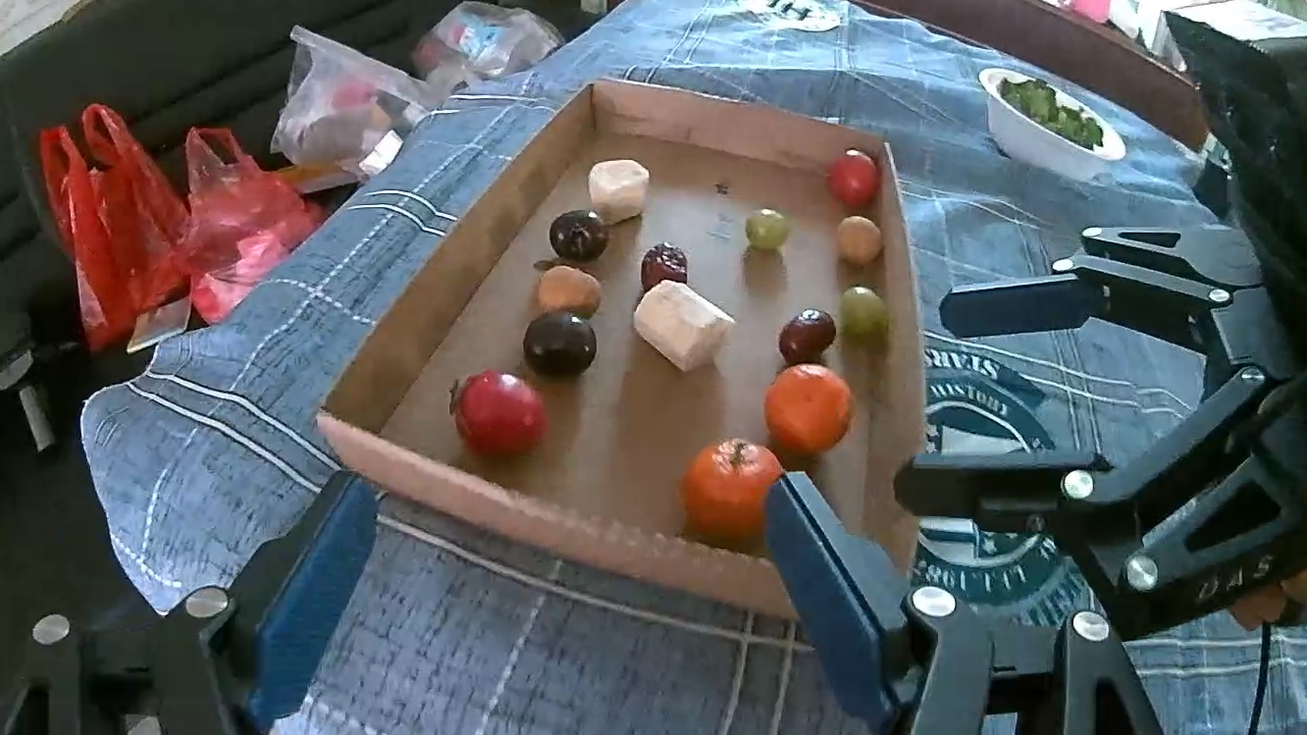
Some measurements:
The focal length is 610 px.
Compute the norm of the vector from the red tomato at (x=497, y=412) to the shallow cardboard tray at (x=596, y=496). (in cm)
4.6 cm.
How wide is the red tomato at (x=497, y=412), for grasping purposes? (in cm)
3.2 cm.
